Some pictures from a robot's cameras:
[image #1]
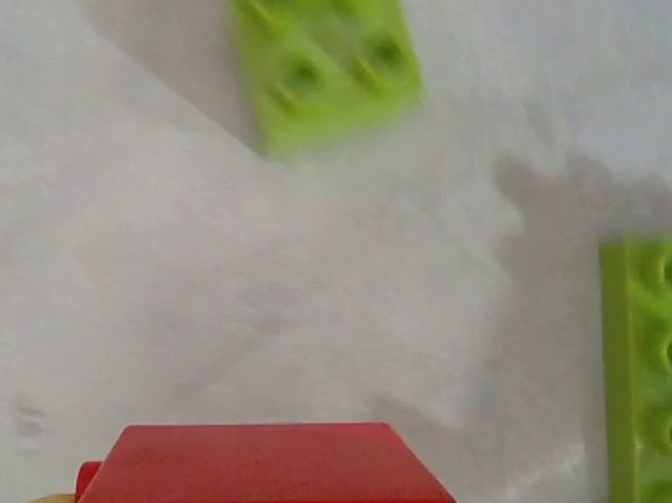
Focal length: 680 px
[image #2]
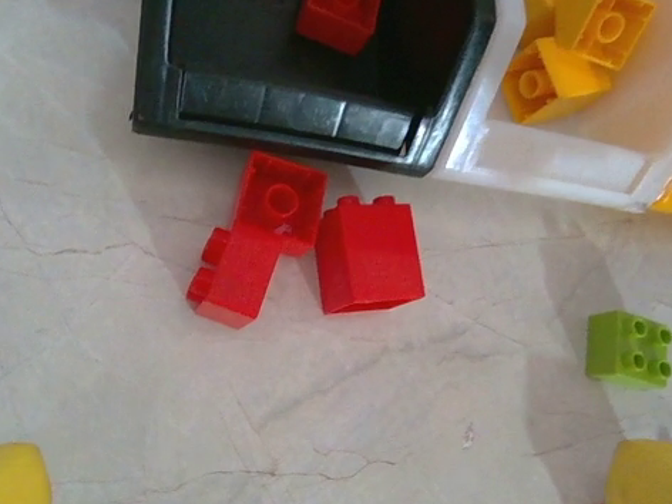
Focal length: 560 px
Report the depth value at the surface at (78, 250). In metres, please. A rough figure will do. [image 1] 0.14 m
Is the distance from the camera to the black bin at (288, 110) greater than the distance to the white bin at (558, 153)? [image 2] no
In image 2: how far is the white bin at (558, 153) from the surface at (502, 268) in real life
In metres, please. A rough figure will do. 0.06 m
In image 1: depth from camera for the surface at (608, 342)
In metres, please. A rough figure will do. 0.15 m
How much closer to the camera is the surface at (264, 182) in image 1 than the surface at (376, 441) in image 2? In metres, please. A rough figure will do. 0.08 m
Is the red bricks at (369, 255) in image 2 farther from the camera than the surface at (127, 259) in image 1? yes
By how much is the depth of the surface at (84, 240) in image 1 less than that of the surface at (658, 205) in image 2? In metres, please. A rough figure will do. 0.14 m
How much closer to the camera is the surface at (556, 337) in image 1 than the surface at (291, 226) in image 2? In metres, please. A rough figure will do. 0.06 m
